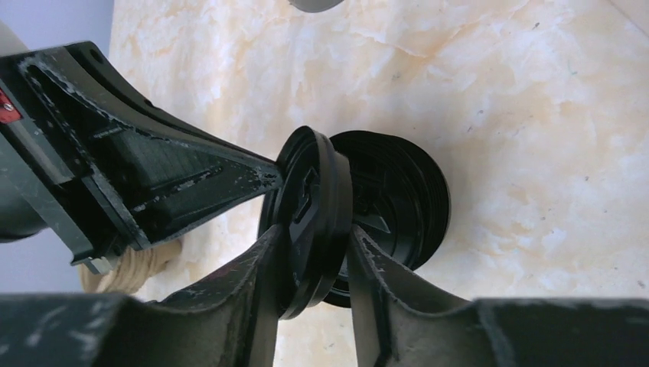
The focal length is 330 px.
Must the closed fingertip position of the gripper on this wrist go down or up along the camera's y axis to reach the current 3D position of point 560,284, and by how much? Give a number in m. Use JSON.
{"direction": "down", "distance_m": 0.032}

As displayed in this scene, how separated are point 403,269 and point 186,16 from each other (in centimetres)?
45.2

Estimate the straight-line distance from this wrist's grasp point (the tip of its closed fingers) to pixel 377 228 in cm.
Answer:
4.3

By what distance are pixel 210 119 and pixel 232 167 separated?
21.9 centimetres

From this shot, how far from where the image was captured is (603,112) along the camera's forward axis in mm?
167

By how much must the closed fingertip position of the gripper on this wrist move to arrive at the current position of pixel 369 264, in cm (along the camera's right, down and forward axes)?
(1.7, 0.3, -5.1)

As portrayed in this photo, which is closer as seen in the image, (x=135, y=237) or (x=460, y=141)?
(x=135, y=237)

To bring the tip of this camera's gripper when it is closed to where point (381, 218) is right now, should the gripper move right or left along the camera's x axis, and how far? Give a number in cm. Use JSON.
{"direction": "right", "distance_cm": 3.4}

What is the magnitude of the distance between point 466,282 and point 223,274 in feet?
0.536

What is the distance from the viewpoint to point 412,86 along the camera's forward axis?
23.1 cm

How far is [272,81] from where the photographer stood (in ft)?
1.036

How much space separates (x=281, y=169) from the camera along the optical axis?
19.1 cm

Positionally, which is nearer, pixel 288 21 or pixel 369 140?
pixel 369 140

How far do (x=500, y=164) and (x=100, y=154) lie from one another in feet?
0.695

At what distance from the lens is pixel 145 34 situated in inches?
19.19

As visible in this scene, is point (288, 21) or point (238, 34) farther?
point (238, 34)

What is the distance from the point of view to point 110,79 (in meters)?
0.163

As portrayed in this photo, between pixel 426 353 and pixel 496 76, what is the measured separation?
200 mm

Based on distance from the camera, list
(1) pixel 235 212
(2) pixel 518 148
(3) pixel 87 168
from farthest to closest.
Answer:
(1) pixel 235 212 > (2) pixel 518 148 > (3) pixel 87 168

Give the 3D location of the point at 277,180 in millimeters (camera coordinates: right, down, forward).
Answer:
(-27, -3, 190)

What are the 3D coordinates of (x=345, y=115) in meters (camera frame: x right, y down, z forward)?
(0.016, -0.056, 0.263)

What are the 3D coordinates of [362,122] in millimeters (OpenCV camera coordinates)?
(29, -48, 253)

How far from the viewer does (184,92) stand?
1.347 feet

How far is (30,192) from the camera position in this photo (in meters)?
0.136

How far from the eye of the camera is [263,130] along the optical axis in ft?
1.047

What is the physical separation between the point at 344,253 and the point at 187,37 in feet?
1.312

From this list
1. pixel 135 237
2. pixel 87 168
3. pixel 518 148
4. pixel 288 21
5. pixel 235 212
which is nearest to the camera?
pixel 87 168
